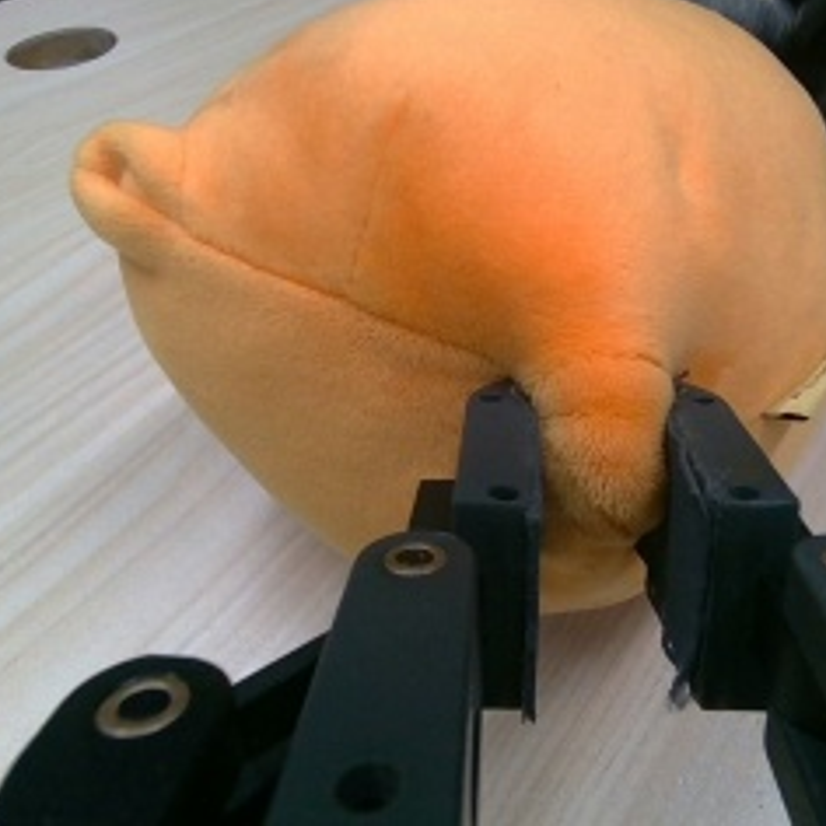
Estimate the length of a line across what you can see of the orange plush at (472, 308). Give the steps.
Real size ≈ 10.8 cm
Opposite edges: (217, 436), (825, 132)
Size in the image = sqrt((825 - 217)^2 + (436 - 132)^2) = 680 px
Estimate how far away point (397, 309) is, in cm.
9.6
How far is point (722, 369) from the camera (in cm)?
10.1
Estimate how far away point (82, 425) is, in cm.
19.7
